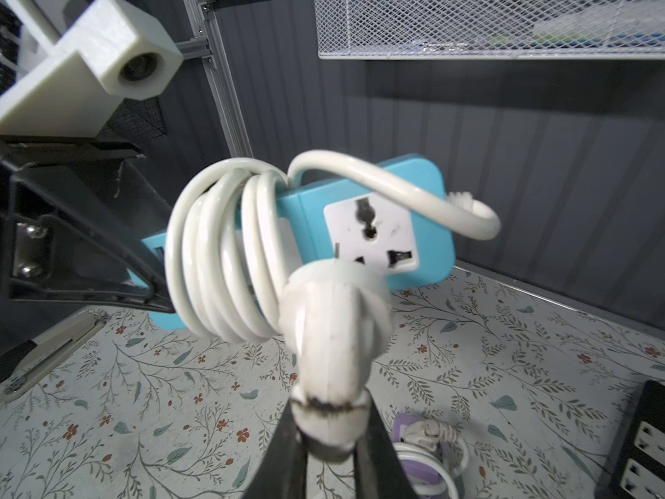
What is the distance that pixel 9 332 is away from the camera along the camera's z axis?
0.55 m

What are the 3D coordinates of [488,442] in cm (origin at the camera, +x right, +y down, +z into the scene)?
(18.8, 21.6, 34.0)

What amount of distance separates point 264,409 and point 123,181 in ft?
1.11

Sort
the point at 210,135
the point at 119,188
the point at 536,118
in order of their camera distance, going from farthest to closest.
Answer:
the point at 210,135
the point at 536,118
the point at 119,188

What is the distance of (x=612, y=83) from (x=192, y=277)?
1.597 feet

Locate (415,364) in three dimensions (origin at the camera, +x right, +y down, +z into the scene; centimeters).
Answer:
(12.3, 15.9, 41.8)

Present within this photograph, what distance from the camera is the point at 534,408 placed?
359 mm

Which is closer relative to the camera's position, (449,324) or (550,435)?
(550,435)

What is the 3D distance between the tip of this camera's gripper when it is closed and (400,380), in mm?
346

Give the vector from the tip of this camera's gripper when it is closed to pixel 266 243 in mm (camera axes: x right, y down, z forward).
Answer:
(-26, -51, 9)

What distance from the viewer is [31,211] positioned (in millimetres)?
121

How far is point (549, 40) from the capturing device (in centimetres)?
26.4

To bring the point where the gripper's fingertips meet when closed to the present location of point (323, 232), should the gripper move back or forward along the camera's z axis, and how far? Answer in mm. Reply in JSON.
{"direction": "forward", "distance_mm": 24}

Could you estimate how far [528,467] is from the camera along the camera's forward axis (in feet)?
1.04

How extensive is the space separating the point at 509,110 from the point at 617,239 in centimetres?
23.7

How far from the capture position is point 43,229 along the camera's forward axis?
125 mm

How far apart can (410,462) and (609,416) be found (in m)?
0.27

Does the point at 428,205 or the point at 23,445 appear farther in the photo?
the point at 23,445

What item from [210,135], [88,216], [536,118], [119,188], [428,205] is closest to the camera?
[428,205]

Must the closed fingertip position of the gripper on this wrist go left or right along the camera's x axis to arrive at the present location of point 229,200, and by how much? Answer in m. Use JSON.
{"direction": "left", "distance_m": 0.044}

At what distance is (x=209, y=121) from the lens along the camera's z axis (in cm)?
75.1

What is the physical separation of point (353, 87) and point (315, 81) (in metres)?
0.10

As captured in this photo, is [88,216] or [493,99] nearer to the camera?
[88,216]

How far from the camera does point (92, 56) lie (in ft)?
0.37

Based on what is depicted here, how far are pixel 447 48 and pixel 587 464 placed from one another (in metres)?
0.46

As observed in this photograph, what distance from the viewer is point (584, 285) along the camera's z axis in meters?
0.47

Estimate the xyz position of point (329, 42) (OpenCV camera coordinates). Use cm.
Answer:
(-0.4, -26.8, 38.2)
